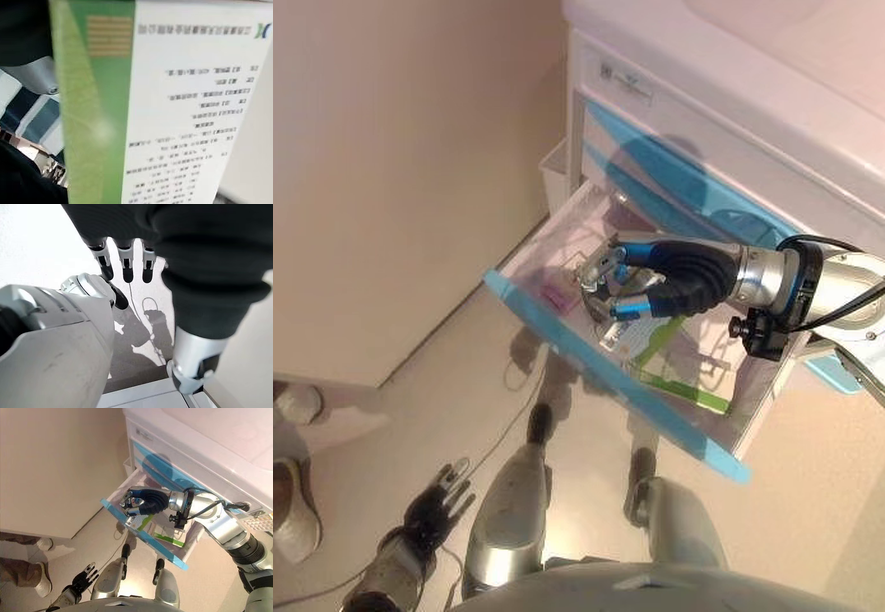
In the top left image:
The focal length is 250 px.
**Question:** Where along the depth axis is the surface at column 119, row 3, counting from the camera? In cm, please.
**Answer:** 4.7 cm.

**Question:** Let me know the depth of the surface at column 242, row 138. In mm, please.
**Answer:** 666 mm.

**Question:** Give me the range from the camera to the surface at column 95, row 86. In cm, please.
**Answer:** 5.5 cm.

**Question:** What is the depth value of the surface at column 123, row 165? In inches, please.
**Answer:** 2.7 in.

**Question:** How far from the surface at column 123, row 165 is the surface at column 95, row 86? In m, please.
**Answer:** 0.025 m.

